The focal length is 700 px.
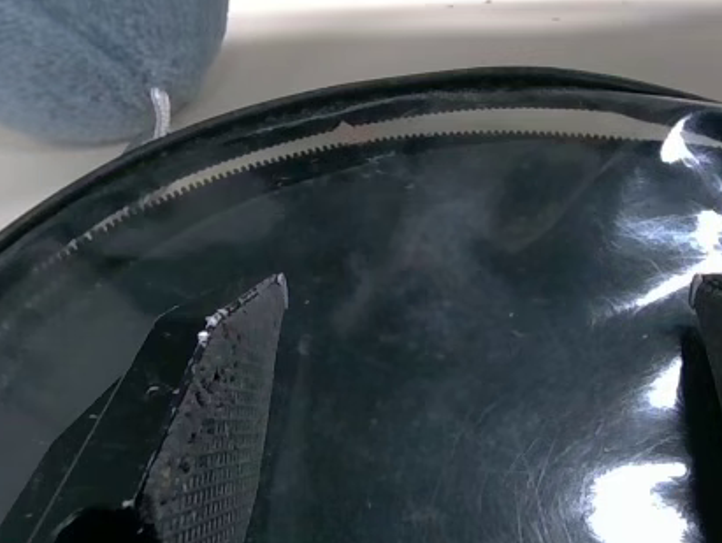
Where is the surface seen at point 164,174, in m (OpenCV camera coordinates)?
(-0.038, -0.019, 0.136)

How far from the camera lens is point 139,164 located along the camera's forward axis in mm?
135

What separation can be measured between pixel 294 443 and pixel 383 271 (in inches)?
1.32

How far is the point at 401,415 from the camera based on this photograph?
0.10m

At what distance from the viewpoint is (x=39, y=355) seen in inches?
4.66

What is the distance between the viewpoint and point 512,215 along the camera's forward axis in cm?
12.2

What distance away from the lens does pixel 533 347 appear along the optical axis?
105 mm

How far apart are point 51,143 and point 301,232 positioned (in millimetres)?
73

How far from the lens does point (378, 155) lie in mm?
137

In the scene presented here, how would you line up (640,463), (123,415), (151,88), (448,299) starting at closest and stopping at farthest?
(123,415)
(640,463)
(448,299)
(151,88)

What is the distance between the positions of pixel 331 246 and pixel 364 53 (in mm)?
77

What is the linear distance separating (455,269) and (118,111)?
0.09m

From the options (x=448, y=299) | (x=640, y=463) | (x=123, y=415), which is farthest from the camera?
(x=448, y=299)

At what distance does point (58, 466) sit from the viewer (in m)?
0.07

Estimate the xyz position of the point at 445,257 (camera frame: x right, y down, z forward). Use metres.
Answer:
(0.015, -0.002, 0.119)

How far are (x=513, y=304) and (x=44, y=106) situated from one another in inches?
4.31

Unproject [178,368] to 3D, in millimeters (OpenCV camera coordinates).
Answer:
(-19, 10, 73)

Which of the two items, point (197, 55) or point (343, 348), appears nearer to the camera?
point (343, 348)

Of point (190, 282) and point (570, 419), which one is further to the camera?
point (190, 282)

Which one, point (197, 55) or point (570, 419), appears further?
point (197, 55)

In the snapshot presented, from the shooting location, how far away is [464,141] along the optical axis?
0.13 metres

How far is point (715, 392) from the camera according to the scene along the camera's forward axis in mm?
94

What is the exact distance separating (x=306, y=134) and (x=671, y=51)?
9.7 cm
